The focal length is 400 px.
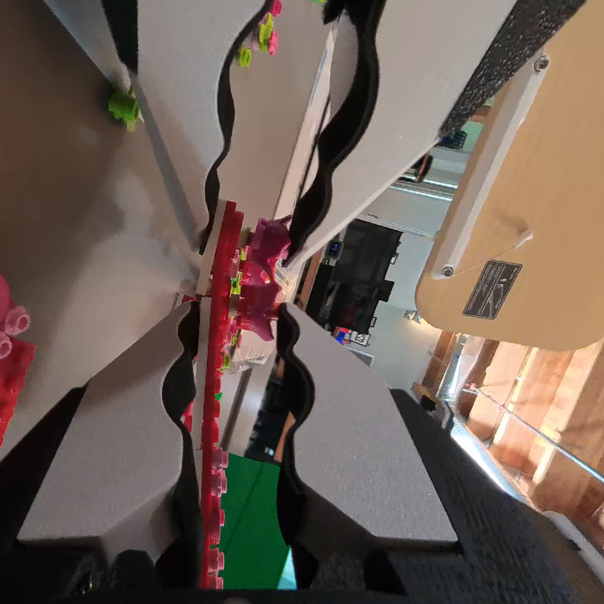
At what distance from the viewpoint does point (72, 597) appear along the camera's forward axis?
1.79 inches

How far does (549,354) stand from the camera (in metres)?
5.389

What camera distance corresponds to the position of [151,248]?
0.171 meters

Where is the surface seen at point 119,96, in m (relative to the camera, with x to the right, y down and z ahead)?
(-0.057, -0.061, 0.121)

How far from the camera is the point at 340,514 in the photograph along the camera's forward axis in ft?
0.214

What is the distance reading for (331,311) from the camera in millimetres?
3625

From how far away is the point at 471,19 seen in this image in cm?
9.0

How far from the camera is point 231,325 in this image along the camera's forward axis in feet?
0.449

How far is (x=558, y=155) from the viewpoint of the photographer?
0.458m

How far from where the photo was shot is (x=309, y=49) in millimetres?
316

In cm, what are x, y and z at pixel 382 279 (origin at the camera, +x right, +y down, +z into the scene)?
(51.6, -12.9, 300.1)

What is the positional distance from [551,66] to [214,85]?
1.432 ft

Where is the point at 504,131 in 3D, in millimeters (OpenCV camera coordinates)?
(177, -151, 426)

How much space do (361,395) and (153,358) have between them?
5.2 centimetres
